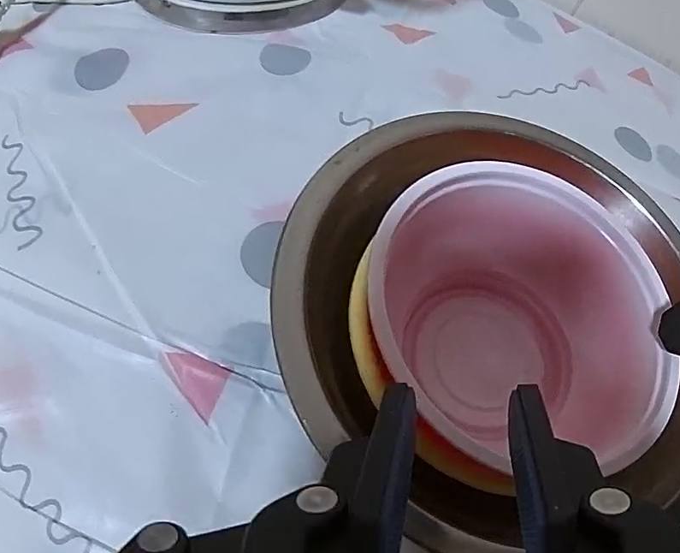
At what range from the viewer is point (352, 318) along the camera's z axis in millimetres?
152

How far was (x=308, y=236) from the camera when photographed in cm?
16.4

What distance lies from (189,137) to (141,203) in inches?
1.63

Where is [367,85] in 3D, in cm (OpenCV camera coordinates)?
(1.2, -10.4, 27.5)

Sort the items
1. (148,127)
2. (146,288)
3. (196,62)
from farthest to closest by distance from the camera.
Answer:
(196,62) > (148,127) > (146,288)

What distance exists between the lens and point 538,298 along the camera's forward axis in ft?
0.684

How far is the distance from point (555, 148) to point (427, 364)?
0.346ft

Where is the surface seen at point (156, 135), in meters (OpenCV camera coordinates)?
(-0.090, -0.064, 0.233)

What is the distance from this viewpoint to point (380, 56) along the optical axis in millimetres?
289

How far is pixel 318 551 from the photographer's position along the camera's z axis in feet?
0.243

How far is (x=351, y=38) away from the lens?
0.965 feet

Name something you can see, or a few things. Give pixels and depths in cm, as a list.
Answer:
- patterned tablecloth [60,176]: 21.6 cm
- pink plastic bowl [515,297]: 21.2 cm
- steel basin [327,229]: 16.9 cm
- yellow bowl [366,341]: 14.7 cm

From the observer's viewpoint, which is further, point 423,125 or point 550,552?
point 423,125

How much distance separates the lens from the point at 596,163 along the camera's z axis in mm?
206

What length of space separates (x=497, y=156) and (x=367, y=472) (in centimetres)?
15.5

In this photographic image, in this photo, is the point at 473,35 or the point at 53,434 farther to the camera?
the point at 473,35

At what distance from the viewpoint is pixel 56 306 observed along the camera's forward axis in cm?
18.9

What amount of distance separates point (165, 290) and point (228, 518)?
3.48 inches
